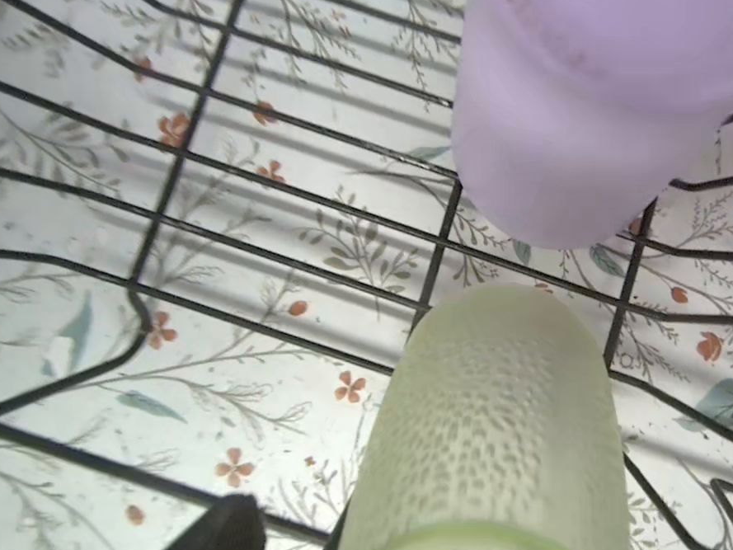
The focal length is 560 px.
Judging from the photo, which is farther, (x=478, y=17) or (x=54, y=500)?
(x=54, y=500)

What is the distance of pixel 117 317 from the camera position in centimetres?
27.1

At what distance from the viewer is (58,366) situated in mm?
276

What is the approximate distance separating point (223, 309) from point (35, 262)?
81 mm

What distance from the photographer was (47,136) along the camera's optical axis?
0.281 metres

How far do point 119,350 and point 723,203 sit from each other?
268mm

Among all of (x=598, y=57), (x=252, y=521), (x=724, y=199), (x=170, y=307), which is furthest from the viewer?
(x=170, y=307)

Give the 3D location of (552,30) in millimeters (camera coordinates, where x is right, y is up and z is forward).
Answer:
(31, 38, 84)

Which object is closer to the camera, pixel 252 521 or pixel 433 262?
pixel 252 521

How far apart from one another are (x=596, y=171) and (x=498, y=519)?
0.222 ft

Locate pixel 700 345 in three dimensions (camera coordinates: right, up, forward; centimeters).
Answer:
(14.5, -3.0, 21.8)

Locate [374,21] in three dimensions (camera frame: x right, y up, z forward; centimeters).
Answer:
(0.5, 11.0, 25.2)

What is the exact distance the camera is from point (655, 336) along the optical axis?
22.2 cm

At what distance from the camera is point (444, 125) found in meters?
0.244

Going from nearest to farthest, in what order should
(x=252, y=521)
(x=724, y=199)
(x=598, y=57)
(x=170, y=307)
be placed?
1. (x=598, y=57)
2. (x=252, y=521)
3. (x=724, y=199)
4. (x=170, y=307)

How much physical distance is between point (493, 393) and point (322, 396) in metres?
0.133

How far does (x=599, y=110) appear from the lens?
0.088m

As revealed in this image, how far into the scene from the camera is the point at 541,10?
8.5 cm

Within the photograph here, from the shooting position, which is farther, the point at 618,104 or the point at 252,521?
the point at 252,521

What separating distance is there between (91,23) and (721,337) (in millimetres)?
310

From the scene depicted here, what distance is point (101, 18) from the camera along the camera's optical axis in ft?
0.911

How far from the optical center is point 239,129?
0.263 metres

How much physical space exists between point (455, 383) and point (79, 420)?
0.193 metres
